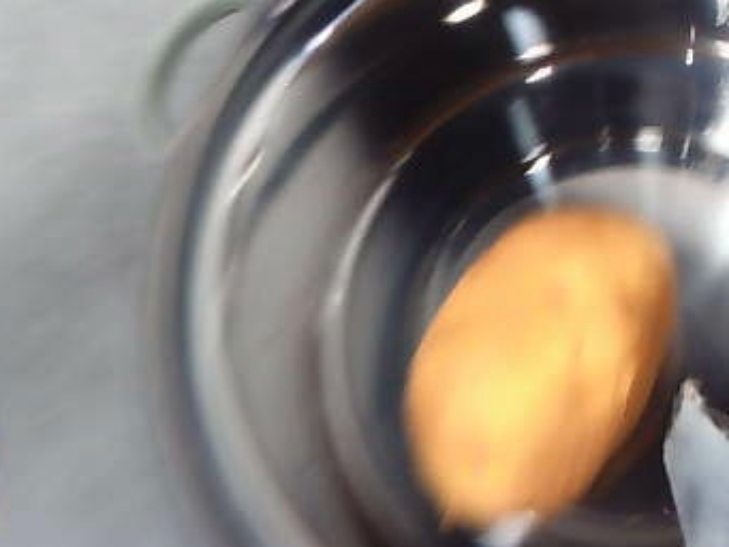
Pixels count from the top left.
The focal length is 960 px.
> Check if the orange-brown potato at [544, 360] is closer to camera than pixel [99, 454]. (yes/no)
Yes.
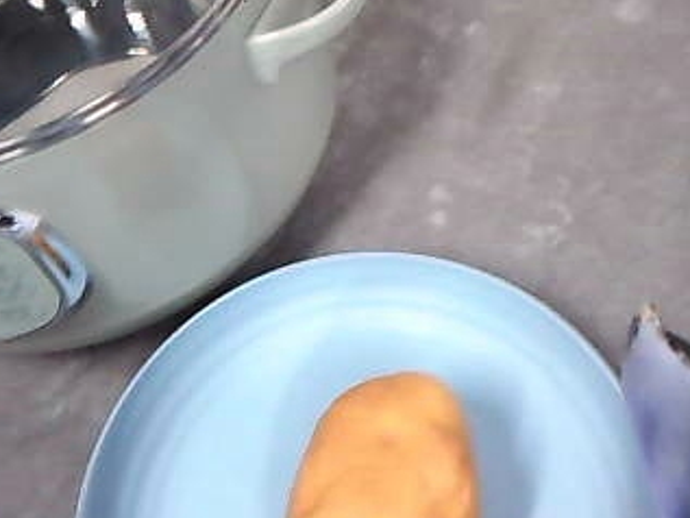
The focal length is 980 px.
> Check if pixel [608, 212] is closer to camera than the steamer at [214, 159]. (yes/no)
No.
